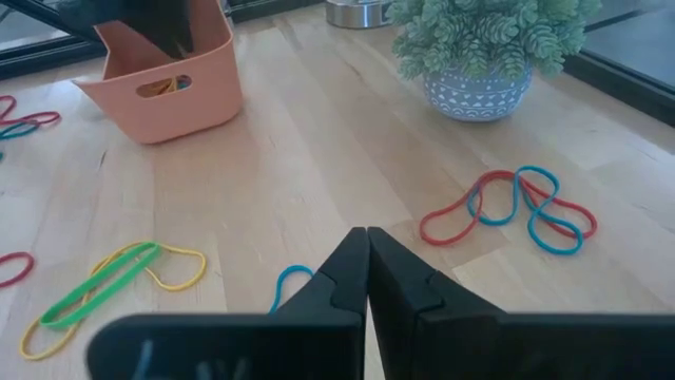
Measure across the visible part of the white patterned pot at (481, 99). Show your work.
True span ≈ 7.9 cm
Edge pixels: (426, 95), (522, 94)
Span in the image = √((522 - 426)² + (95 - 94)²) = 96 px
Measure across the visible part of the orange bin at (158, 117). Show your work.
True span ≈ 12.7 cm
Edge pixels: (88, 94), (233, 55)
Span in the image = √((233 - 88)² + (94 - 55)²) = 150 px
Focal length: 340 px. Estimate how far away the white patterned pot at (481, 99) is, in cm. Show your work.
Depth = focal length × true span / span in the image = 340 × 7.9 / 96 = 28.0 cm
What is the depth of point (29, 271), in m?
0.253
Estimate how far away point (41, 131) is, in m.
0.394
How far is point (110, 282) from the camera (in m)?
0.240
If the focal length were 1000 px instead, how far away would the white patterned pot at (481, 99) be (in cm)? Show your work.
Depth = focal length × true span / span in the image = 1000 × 7.9 / 96 = 82.3 cm
